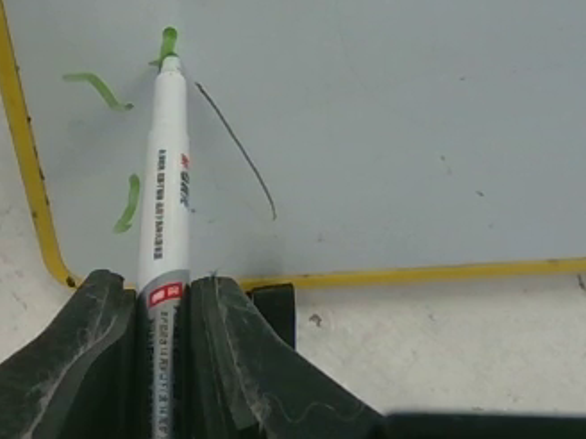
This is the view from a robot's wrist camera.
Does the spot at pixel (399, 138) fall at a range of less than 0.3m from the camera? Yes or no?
Yes.
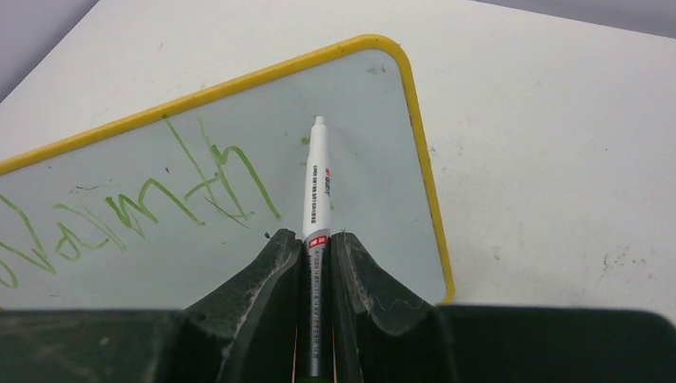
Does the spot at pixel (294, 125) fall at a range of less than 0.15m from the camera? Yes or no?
No.
